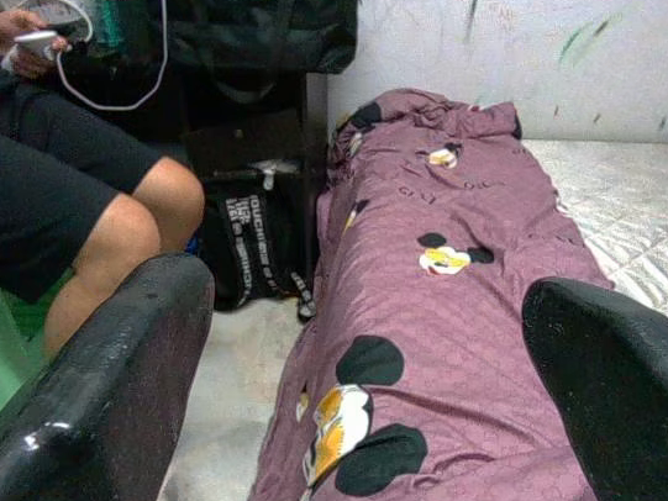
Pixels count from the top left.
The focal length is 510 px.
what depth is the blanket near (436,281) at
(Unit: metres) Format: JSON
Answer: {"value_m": 0.780}
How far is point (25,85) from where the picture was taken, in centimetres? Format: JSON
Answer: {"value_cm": 81.8}
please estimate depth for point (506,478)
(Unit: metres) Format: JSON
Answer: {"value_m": 0.441}
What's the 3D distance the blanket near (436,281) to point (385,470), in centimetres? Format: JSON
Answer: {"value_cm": 36.0}
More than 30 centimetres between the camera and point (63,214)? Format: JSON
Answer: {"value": true}
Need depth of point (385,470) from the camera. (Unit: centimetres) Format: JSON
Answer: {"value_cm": 47.9}
